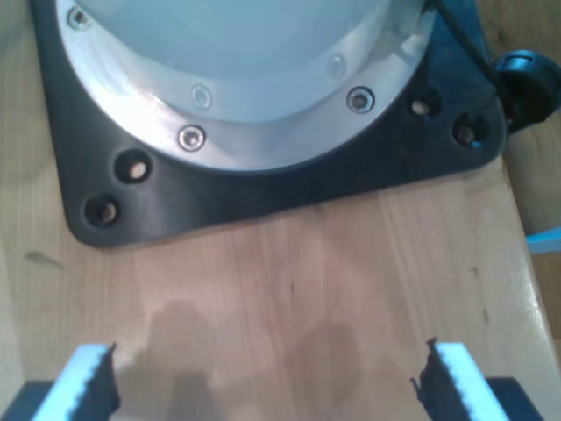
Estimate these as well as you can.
> Does the gap between the lens and pixel column 95, row 338 exceed 400 millimetres?
[A] Yes
[B] No
[B]
> Using depth, how far is pixel column 357, row 364 from pixel column 95, row 338?
[A] 123 millimetres
[B] 84 millimetres
[B]
> Determine whether pixel column 408, row 335 is positioned at a distance of less than 80 millimetres from the camera.
[A] No
[B] Yes
[A]
> How far from the camera would you say pixel column 357, row 364 is?
[A] 112 millimetres
[B] 169 millimetres
[C] 74 millimetres
[D] 256 millimetres
[B]
> quick check: pixel column 62, row 57 or pixel column 185, row 81 closer to cam?
[A] pixel column 62, row 57
[B] pixel column 185, row 81
[B]
> Less than 300 millimetres from the camera: is that where pixel column 244, row 301 is?
[A] Yes
[B] No
[A]
